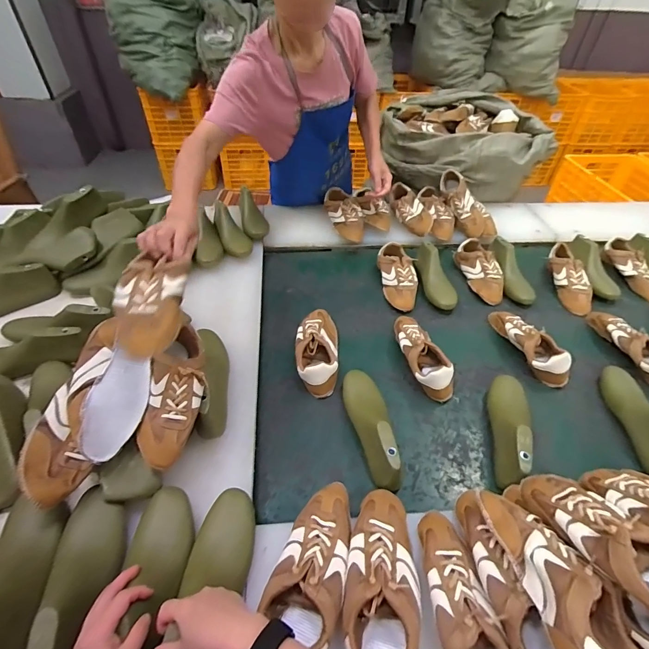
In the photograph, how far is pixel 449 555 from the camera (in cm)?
53.3

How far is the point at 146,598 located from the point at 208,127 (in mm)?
885

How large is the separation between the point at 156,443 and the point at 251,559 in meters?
0.23

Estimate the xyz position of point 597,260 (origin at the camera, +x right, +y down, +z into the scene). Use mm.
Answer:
(840, -196, 1132)

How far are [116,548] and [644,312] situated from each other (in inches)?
54.22

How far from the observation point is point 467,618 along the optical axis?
1.508ft

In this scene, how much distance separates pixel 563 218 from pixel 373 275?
81.8 centimetres

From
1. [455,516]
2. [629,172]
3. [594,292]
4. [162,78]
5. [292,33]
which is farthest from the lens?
[162,78]

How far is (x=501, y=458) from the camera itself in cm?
70.8

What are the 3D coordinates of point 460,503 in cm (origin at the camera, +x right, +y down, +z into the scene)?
(22.2, 29.4, 60.3)

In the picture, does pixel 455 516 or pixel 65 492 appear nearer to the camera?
pixel 65 492

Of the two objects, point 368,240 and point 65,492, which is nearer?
point 65,492

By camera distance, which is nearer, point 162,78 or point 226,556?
point 226,556

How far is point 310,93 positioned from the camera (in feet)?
3.15

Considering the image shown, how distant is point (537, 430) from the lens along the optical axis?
0.77 meters

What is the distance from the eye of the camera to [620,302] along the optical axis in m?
1.10

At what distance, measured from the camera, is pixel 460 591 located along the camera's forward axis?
0.49 metres

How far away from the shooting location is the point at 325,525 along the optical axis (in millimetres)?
564

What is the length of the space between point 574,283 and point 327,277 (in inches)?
28.30

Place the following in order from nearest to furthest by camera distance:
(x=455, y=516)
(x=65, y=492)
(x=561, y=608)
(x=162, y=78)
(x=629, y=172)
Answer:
(x=561, y=608), (x=65, y=492), (x=455, y=516), (x=629, y=172), (x=162, y=78)

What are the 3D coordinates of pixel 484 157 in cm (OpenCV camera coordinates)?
(53.9, -56.0, 123.7)

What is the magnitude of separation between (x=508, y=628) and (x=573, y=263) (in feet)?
3.25

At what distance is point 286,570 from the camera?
0.51 metres
